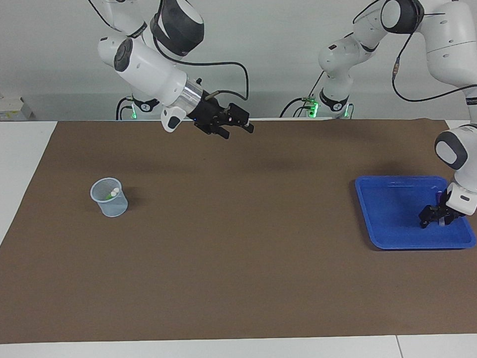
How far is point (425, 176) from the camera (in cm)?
106.4
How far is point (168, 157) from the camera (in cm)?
112.1
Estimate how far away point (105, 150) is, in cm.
113.4
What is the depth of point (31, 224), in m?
0.950
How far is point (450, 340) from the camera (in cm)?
78.8
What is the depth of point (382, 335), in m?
0.786
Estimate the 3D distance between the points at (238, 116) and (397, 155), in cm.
72.6
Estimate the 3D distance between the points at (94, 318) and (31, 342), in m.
0.152
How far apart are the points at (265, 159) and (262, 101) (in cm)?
96.1
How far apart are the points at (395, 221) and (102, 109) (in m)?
1.803
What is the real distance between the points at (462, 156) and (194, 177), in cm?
79.3
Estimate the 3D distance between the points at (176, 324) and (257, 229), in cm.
35.3
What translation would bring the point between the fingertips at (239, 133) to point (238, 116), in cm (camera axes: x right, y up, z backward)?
-0.1, 2.4, 10.0
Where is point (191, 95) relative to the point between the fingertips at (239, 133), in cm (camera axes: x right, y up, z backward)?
-10.1, 5.7, 16.1
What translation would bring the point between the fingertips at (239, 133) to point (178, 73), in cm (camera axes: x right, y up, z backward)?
-12.5, 9.8, 18.0
